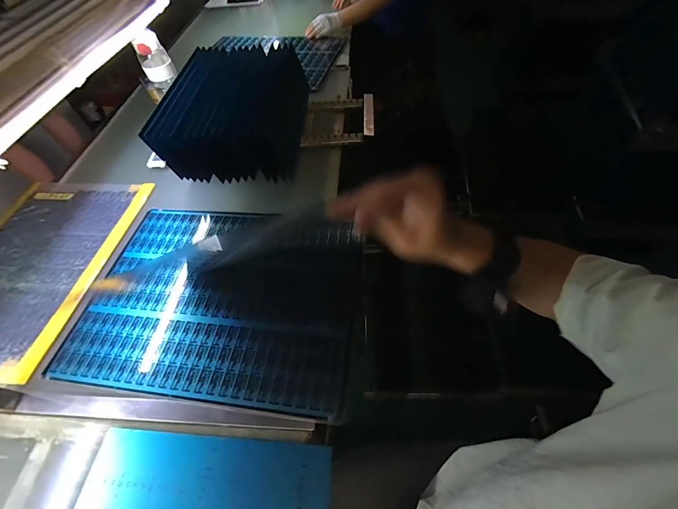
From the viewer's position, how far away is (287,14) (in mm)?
1545

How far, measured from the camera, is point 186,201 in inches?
29.25

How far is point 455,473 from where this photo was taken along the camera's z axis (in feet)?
1.446

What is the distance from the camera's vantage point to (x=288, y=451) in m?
0.434

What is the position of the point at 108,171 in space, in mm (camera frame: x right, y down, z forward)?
(-614, -222, 818)

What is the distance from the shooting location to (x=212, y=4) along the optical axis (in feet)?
4.770

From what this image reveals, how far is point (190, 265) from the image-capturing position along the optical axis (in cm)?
63.2

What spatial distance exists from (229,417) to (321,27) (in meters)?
1.240

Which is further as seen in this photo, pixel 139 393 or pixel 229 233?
pixel 229 233

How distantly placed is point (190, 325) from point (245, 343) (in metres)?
0.112

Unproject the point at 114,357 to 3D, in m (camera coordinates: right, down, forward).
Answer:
(-0.386, 0.177, 0.530)

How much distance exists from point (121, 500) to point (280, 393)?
9.46 inches

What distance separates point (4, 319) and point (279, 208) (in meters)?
0.578

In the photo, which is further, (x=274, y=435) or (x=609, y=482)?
(x=274, y=435)

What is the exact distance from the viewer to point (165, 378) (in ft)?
1.645

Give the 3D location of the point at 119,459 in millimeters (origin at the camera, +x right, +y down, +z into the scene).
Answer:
(-316, 295, 442)

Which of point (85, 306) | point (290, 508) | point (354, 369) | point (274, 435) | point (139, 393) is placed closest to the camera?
point (290, 508)

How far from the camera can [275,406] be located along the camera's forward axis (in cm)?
46.4

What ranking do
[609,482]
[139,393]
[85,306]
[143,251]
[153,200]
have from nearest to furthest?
[609,482]
[139,393]
[85,306]
[143,251]
[153,200]

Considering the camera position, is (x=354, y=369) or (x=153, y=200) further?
(x=354, y=369)

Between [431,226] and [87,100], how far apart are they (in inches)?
81.19

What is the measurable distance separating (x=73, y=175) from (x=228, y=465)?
84.9 cm

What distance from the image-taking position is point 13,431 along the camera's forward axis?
18.71 inches
